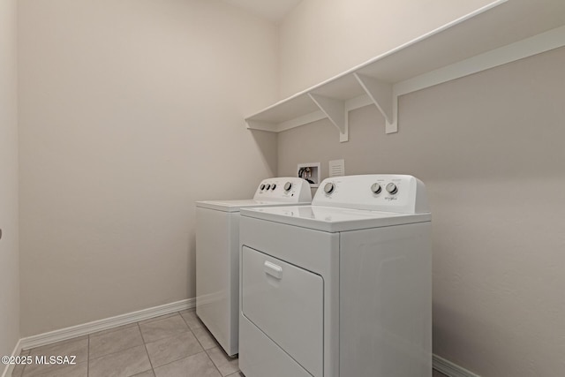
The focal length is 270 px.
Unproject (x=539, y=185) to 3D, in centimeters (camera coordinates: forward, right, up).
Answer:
(111, 106, 1)

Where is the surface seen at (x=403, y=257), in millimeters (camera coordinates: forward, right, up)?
(1068, 477, -273)

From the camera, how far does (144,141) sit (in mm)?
2008

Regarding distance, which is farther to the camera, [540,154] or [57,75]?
[57,75]

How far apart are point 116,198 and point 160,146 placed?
1.60 feet

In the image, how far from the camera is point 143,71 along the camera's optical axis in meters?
2.01

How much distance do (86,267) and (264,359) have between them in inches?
54.9

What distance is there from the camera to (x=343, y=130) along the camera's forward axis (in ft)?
6.41

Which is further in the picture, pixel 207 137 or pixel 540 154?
pixel 207 137

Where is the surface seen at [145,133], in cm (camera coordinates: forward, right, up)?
(201, -102, 41)

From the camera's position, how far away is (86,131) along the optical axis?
5.92 feet

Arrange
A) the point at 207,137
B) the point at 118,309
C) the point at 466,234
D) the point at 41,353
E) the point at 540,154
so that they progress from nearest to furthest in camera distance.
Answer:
1. the point at 540,154
2. the point at 466,234
3. the point at 41,353
4. the point at 118,309
5. the point at 207,137

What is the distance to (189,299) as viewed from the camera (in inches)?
86.2

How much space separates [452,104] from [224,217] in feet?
4.49

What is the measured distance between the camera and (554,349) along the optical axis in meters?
1.08

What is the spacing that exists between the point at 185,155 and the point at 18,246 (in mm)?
1148

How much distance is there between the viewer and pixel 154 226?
2051mm

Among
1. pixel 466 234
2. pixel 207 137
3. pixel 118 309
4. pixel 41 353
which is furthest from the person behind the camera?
pixel 207 137

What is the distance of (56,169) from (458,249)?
239 cm

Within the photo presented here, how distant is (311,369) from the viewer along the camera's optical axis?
949mm

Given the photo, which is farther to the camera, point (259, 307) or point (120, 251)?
point (120, 251)

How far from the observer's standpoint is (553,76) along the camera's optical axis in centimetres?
108

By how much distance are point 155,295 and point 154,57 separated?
1808 mm
